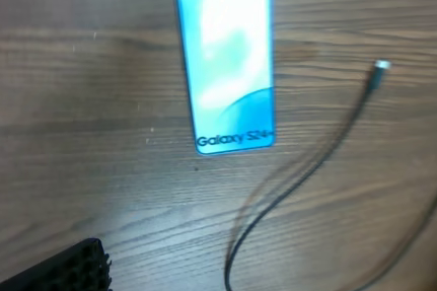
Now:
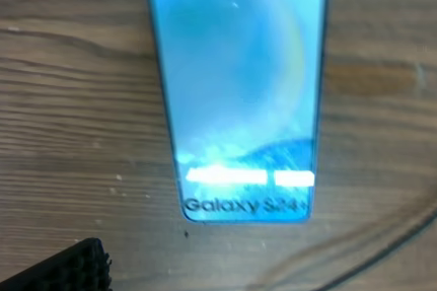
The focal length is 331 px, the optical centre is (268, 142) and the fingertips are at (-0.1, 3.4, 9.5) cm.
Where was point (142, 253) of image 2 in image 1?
[165, 190]
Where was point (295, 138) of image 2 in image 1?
[261, 88]
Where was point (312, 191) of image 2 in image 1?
[274, 123]
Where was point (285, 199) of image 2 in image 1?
[259, 130]
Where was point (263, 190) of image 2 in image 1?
[245, 125]
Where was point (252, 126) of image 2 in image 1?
[237, 82]
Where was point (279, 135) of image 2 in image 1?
[252, 87]
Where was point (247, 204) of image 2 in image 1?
[237, 136]
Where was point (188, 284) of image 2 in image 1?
[198, 213]
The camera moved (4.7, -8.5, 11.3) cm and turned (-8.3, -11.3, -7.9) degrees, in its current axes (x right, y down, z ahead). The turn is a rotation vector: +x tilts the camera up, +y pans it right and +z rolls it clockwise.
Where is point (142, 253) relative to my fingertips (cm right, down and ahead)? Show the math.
Match in image 1: (165, 190)
Lens distortion: small
Without the rotation = (165, 190) rotated by (8.3, 11.3, 7.9) degrees = (232, 131)
Disparity in y = 131 - 253 = -122 px
Pixels from centre = 131 - 142 = -11 px
Depth = (focal length * move down - pixels from centre * move ahead) / disparity = (331 * (-8.5) - (-11) * 11.3) / (-122) = (-2813.5 - (-124.3)) / (-122) = -2689.2 / (-122) = 22.0 cm
Right of the camera ~ -8.5 cm
Down from the camera ~ 7.5 cm
Offset = (right, down, depth) - fingertips = (-8.5, 7.5, 22.0) - (-0.1, 3.4, 9.5) = (-8.4, 4.1, 12.5) cm
Between the fingers? no
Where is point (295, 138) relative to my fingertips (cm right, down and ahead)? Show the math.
Match in image 1: (261, 88)
Lens distortion: small
Without the rotation = (261, 88) rotated by (8.3, 11.3, 7.9) degrees = (339, 40)
Disparity in y = 40 - 138 = -98 px
Pixels from centre = 40 - 142 = -102 px
Depth = (focal length * move down - pixels from centre * move ahead) / disparity = (331 * (-8.5) - (-102) * 11.3) / (-98) = (-2813.5 - (-1152.6)) / (-98) = -1660.9 / (-98) = 16.9 cm
Right of the camera = (x - centre x) * depth / focal length = (295 - 268) * 16.9 / 331 = 1.4 cm
Down from the camera = (y - centre y) * depth / focal length = (138 - 142) * 16.9 / 331 = -0.2 cm
Offset = (right, down, depth) - fingertips = (1.4, -0.2, 16.9) - (-0.1, 3.4, 9.5) = (1.5, -3.6, 7.4) cm
Between the fingers? no
